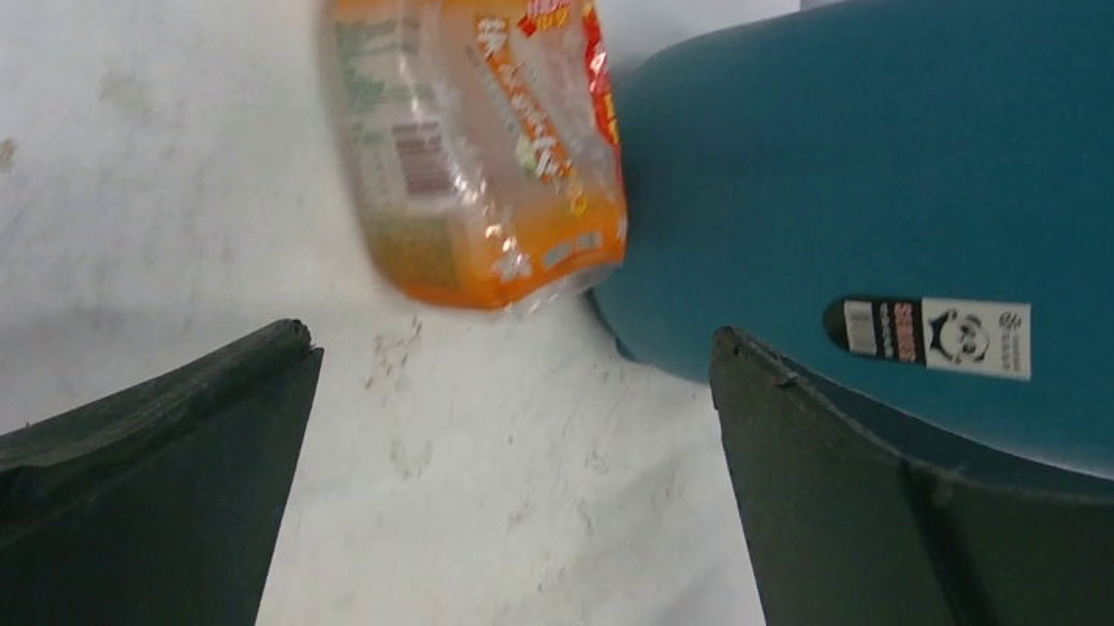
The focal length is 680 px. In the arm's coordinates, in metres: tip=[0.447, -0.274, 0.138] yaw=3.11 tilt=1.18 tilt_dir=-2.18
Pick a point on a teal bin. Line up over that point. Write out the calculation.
Teal bin: at (908, 150)
Spot straight below the gripper: (224, 307)
Error right in the image ≈ 0.163 m
Error up in the image ≈ 0.057 m
Image right, in the arm's axes = (cos(yaw), sin(yaw)) = (cos(3.11), sin(3.11)) = (-1.000, 0.032)
Image up, in the arm's axes = (-sin(yaw), cos(yaw)) = (-0.032, -1.000)
Move = error right * image right + error up * image up = 0.163 * (-1.000, 0.032) + 0.057 * (-0.032, -1.000) = (-0.165, -0.052) m
New position = tip + move = (0.447, -0.274) + (-0.165, -0.052) = (0.282, -0.326) m
Length of the move = sqrt((-0.165)^2 + (-0.052)^2) = 0.173 m
Lined up already (within 0.02 m)? 0.173 >= 0.02, so no
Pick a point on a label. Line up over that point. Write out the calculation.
Label: at (936, 333)
Spot straight below the gripper: (224, 307)
Error right in the image ≈ 0.170 m
Error up in the image ≈ -0.010 m
Image right, in the arm's axes = (cos(yaw), sin(yaw)) = (cos(3.11), sin(3.11)) = (-1.000, 0.032)
Image up, in the arm's axes = (-sin(yaw), cos(yaw)) = (-0.032, -1.000)
Move = error right * image right + error up * image up = 0.170 * (-1.000, 0.032) + (-0.010) * (-0.032, -1.000) = (-0.170, 0.015) m
New position = tip + move = (0.447, -0.274) + (-0.170, 0.015) = (0.277, -0.259) m
Length of the move = sqrt((-0.170)^2 + 0.015^2) = 0.171 m
Lined up already (within 0.02 m)? 0.171 >= 0.02, so no
